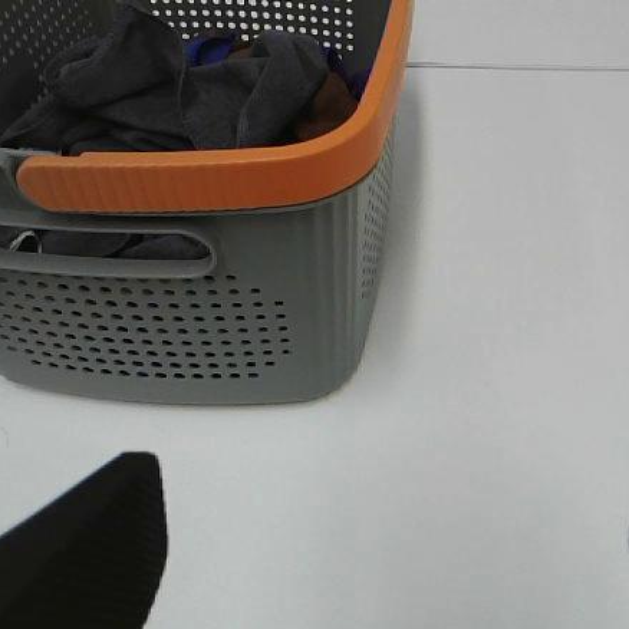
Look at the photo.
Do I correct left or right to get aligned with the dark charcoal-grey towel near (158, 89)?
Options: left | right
left
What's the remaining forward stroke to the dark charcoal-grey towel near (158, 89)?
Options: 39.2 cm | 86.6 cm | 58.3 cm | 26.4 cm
39.2 cm
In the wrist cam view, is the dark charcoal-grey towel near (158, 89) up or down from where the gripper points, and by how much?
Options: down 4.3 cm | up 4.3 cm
up 4.3 cm
